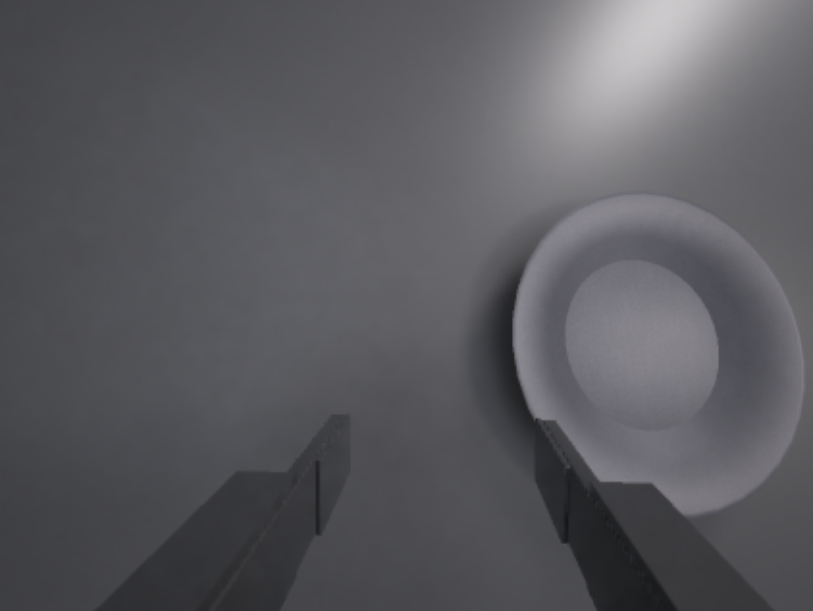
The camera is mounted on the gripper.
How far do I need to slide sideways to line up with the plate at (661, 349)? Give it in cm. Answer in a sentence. It's 14.5cm to the right.
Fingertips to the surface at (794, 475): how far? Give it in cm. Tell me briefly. Approximately 26.4cm.
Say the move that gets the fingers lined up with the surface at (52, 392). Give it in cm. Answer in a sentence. Jog 20.3cm to the left and 0.3cm up.
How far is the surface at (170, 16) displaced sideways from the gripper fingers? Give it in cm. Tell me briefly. About 18.1cm to the left.
